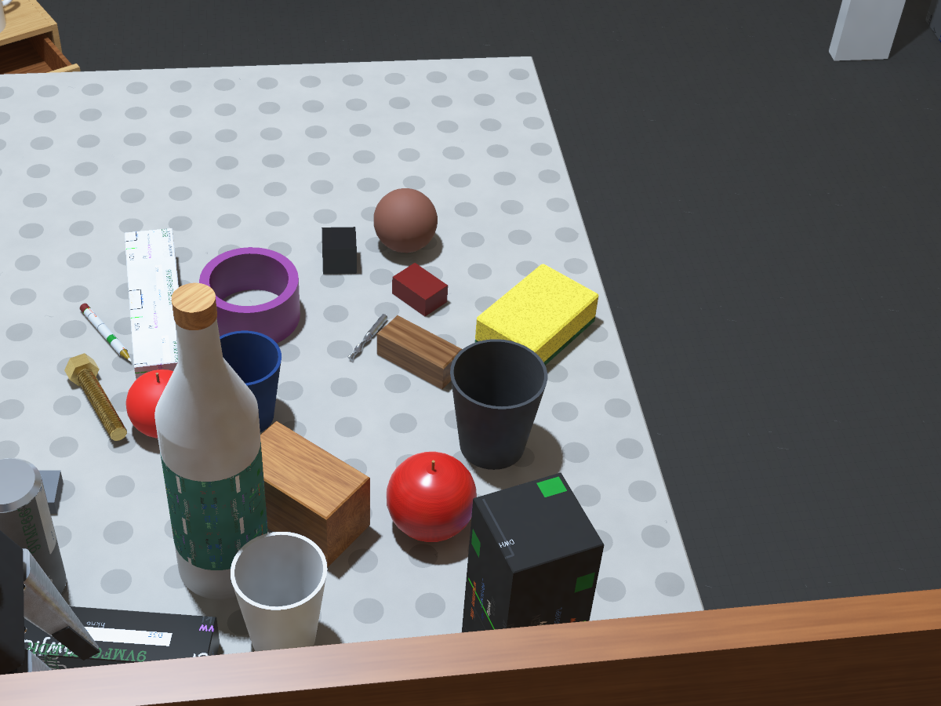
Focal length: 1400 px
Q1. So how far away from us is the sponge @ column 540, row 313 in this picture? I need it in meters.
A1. Around 1.36 m.

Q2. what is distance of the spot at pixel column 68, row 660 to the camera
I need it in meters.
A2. Looks like 1.06 m.

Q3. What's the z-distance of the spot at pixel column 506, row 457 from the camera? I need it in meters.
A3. 1.25 m.

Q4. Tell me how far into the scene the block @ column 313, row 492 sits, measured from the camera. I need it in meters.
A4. The block @ column 313, row 492 sits about 1.15 m away.

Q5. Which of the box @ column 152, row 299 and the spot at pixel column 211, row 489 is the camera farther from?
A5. That's the box @ column 152, row 299.

